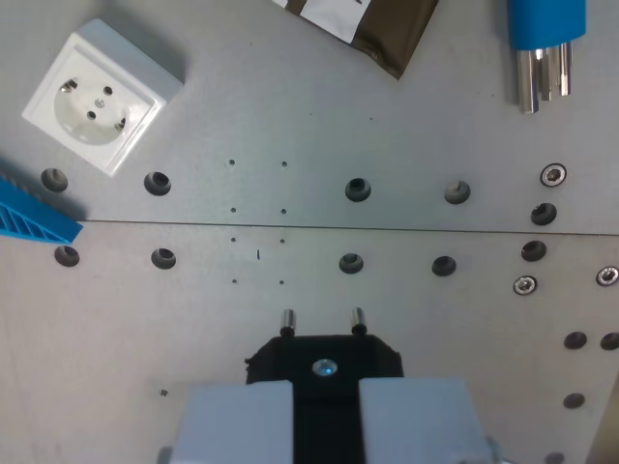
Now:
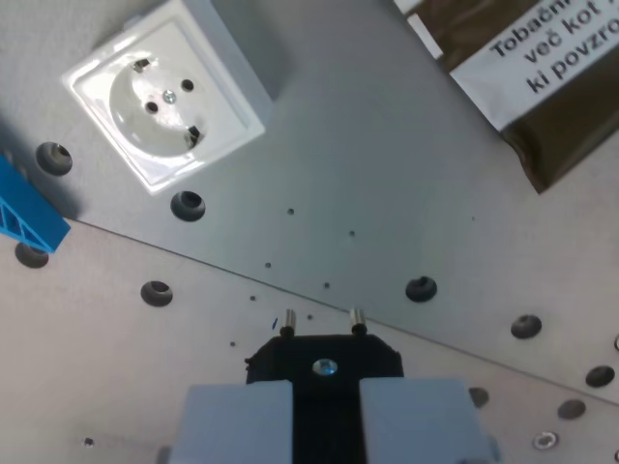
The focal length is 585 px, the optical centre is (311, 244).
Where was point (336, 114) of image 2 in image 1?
[231, 76]
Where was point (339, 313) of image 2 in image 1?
[304, 230]
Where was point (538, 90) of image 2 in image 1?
[361, 1]
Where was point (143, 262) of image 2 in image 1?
[144, 237]
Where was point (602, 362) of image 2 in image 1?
[538, 202]
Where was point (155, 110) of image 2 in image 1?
[94, 116]
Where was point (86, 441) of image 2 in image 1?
[162, 392]
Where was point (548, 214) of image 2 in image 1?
[429, 94]
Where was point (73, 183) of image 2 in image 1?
[73, 193]
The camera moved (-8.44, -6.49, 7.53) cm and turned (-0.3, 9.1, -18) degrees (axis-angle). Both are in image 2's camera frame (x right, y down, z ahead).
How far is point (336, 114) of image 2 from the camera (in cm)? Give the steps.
Match in image 1: (231, 76)
Lens distortion: small
With the camera's turn undone = (231, 76) rotated by (0.3, -9.1, 18) degrees = (194, 36)
Parallax in x = 194 − 336 = -142 px
Pixels from centre = 194 − 311 = -117 px
Depth = (focal length × move right − pixels from centre × move ahead) ÷ parallax = (585 × (-8.44) − (-117) × 7.53) ÷ (-142) = (-4937.4 − (-881.01)) ÷ (-142) = -4056.39 ÷ (-142) = 28.6 cm
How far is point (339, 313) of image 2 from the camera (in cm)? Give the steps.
Match in image 1: (304, 230)
Lens distortion: small
With the camera's turn undone = (304, 230) rotated by (0.3, -9.1, 18) degrees = (217, 211)
Parallax in x = 217 − 339 = -122 px
Pixels from centre = 217 − 311 = -94 px
Depth = (focal length × move right − pixels from centre × move ahead) ÷ parallax = (585 × (-8.44) − (-94) × 7.53) ÷ (-122) = (-4937.4 − (-707.82)) ÷ (-122) = -4229.58 ÷ (-122) = 34.7 cm
